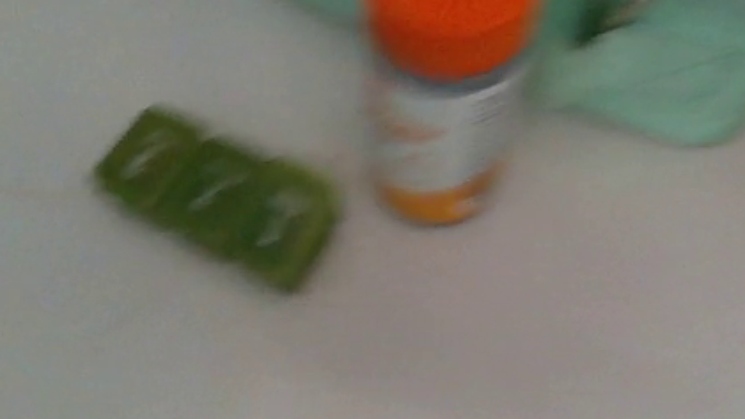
> To stack the flat dark green block @ (217, 199) on top of the small bottle @ (449, 55), which way across the picture must the flat dark green block @ (217, 199) be moved, right or left?
right
> If the arm on the image's right takes whichever of the two is further right, which does it take, the small bottle @ (449, 55) or the flat dark green block @ (217, 199)?
the small bottle
